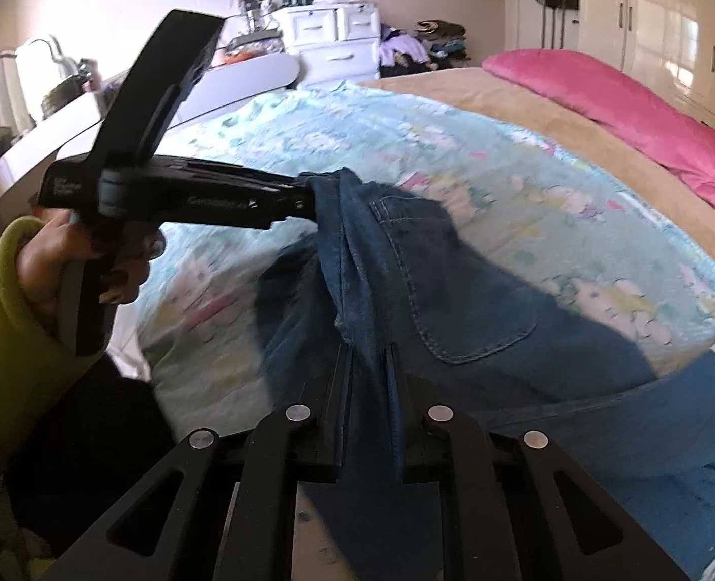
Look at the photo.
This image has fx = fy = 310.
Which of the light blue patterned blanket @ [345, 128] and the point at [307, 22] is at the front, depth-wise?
Of the point at [307, 22] and the light blue patterned blanket @ [345, 128], the one nearer the lens is the light blue patterned blanket @ [345, 128].
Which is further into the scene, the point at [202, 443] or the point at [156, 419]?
Between the point at [202, 443] and the point at [156, 419], the object deeper in the scene is the point at [156, 419].
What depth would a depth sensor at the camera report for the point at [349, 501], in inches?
From the lens, the point at [349, 501] is about 5.2 in away.
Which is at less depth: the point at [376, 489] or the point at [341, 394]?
In the comparison between the point at [376, 489] and the point at [341, 394], the closer to the camera is the point at [341, 394].
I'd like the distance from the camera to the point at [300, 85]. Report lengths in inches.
From where the picture was taken, the point at [300, 85] is about 50.8 in away.
